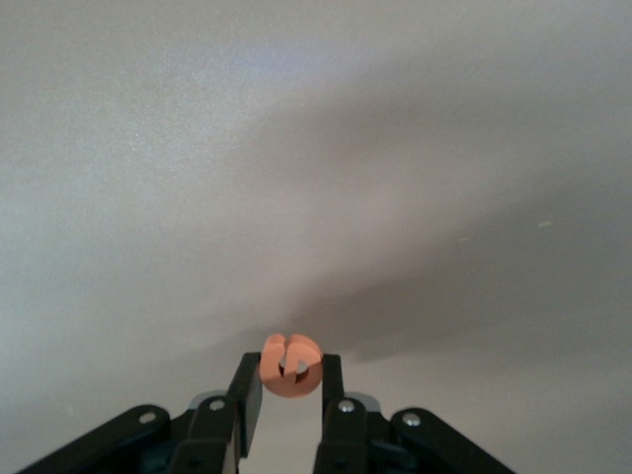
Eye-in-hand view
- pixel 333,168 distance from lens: 6.3 inches
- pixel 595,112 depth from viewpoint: 5.8 inches
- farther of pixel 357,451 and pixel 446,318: Pixel 446,318
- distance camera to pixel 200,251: 6.8 inches
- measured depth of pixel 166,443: 4.2 inches
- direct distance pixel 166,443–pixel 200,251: 3.4 inches
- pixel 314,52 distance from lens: 5.8 inches
